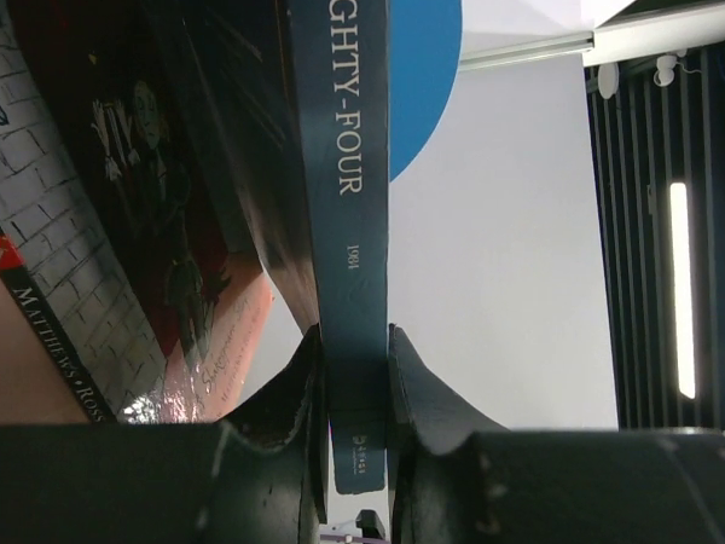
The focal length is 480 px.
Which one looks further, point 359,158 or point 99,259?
point 99,259

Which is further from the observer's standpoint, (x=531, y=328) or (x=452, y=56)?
(x=531, y=328)

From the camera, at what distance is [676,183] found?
7.514 ft

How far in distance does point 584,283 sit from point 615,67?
1.813 m

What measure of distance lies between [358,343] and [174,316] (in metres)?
0.070

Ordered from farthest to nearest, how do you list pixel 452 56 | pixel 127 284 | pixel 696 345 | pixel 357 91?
pixel 696 345 → pixel 452 56 → pixel 127 284 → pixel 357 91

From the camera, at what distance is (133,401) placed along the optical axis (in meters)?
0.119

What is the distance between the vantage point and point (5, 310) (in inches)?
3.49

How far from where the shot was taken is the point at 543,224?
96.2 cm

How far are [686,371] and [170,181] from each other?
3131 mm

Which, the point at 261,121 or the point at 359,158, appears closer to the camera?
the point at 359,158

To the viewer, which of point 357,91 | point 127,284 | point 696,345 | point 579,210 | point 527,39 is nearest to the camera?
point 357,91

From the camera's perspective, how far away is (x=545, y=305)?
3.281ft

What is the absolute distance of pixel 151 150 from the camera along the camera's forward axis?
147 mm

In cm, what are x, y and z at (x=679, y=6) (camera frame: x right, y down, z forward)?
(76.9, -64.4, 112.5)

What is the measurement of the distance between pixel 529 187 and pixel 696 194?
1.821 m

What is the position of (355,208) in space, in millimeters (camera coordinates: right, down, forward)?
(-1, -12, 87)

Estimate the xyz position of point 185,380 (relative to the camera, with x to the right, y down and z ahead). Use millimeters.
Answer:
(-55, 34, 148)

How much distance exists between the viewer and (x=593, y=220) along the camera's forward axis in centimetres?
95.9

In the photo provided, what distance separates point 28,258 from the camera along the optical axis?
0.298 feet

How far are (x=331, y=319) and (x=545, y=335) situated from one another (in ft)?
3.297

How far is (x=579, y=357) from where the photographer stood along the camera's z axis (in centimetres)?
102.5
